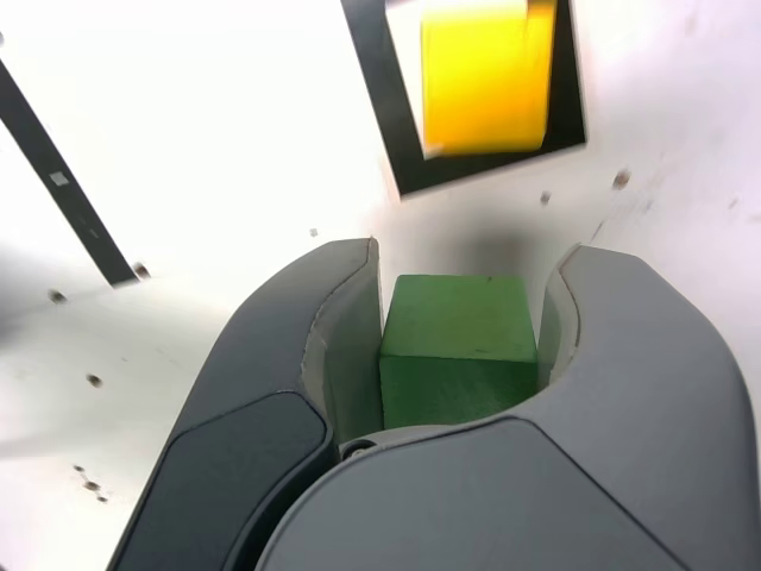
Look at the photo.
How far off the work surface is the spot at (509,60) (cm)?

around 8.3 centimeters

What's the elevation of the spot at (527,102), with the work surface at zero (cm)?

around 8.2 centimeters

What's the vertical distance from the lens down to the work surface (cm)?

around 24.2 centimeters

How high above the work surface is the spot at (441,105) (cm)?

around 8.2 centimeters

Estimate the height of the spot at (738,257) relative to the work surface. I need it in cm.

around 0.0 centimeters

